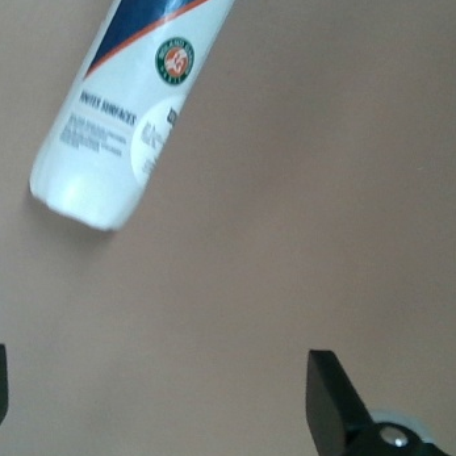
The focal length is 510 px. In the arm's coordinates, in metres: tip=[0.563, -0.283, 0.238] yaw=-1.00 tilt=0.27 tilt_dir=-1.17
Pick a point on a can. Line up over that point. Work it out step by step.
Can: at (137, 76)
Going straight down, the gripper lands at: (94, 226)
Gap right in the image ~ 0.025 m
Gap up in the image ~ 0.109 m
Image right, in the arm's axes = (cos(yaw), sin(yaw)) = (cos(-1.00), sin(-1.00)) = (0.540, -0.841)
Image up, in the arm's axes = (-sin(yaw), cos(yaw)) = (0.841, 0.540)
Move = gap right * image right + gap up * image up = 0.025 * (0.540, -0.841) + 0.109 * (0.841, 0.540) = (0.105, 0.038) m
Target = tip + move = (0.563, -0.283) + (0.105, 0.038) = (0.668, -0.245) m
Length of the move = sqrt(0.105**2 + 0.038**2) = 0.112 m
Lined up before moving (within 0.02 m)? 0.112 >= 0.02, so no
